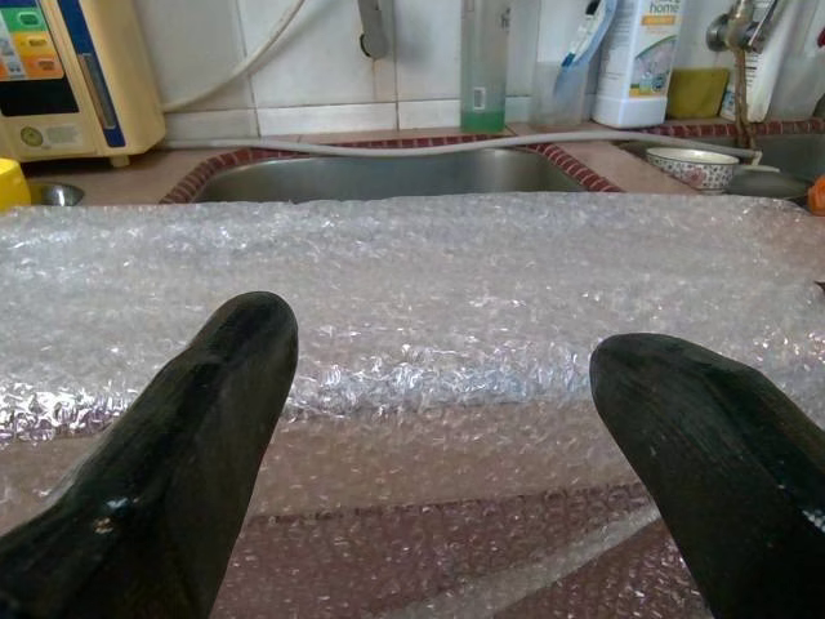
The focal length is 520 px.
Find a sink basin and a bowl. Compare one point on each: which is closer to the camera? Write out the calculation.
Sink basin: pixel (491, 170), depth: about 65.9 cm
Bowl: pixel (705, 170), depth: about 57.7 cm
Depths: 57.7 < 65.9
Answer: bowl
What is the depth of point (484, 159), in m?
0.65
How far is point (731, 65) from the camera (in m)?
0.70
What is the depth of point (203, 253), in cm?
28.9
